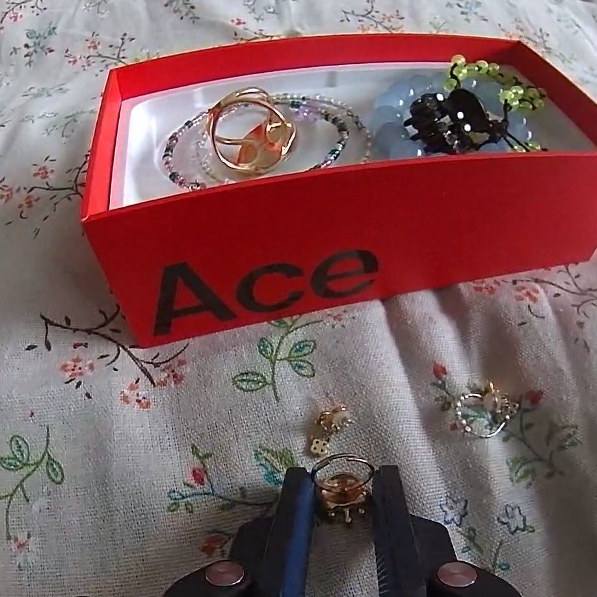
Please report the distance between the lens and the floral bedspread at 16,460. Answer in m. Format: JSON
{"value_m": 0.113}
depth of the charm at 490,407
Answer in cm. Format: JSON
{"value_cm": 14.5}
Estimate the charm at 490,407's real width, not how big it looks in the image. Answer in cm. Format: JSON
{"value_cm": 1.7}
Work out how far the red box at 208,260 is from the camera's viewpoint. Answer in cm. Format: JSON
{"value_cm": 12.4}
